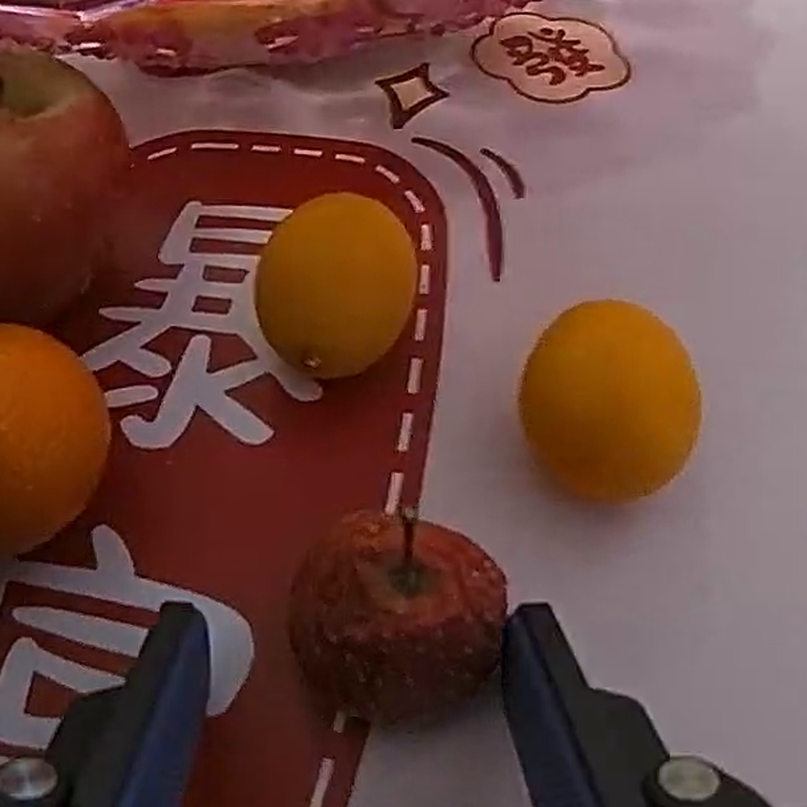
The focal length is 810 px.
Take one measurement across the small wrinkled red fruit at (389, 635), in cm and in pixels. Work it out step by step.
Actual size ≈ 3.1 cm
Endpoints: (355, 717), (436, 523)
Size in pixels = √((436 - 355)² + (717 - 523)²) = 210 px
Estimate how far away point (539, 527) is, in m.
0.142
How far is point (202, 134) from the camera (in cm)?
21.0
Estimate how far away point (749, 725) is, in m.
0.119
